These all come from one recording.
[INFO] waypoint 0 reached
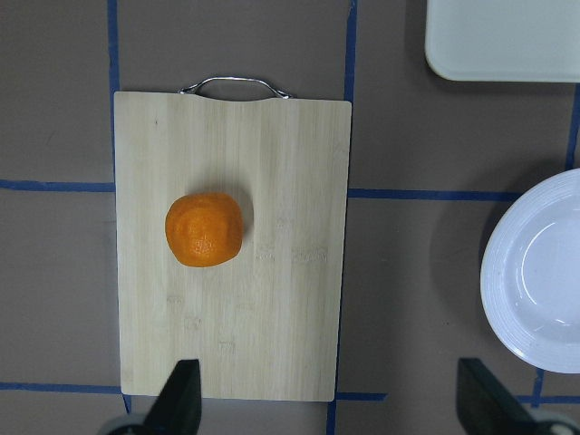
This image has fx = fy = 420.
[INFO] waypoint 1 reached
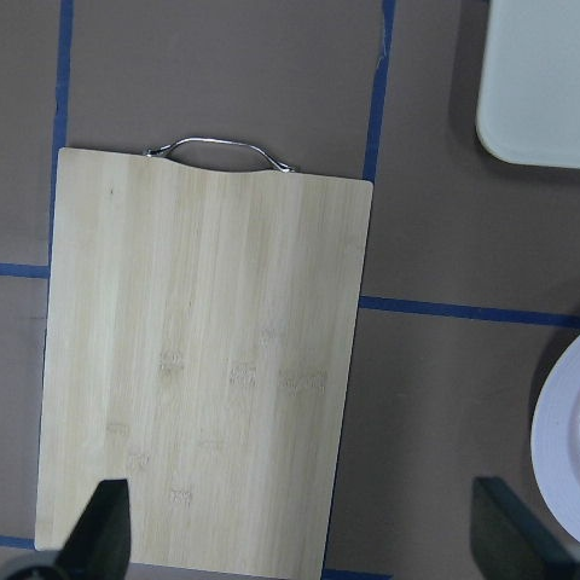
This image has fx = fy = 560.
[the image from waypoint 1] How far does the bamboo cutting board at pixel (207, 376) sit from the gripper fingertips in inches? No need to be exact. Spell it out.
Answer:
twelve inches
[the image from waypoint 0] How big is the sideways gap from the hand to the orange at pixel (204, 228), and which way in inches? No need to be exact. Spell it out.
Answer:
left four inches
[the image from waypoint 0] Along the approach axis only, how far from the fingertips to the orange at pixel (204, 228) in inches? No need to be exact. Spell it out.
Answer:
nine inches
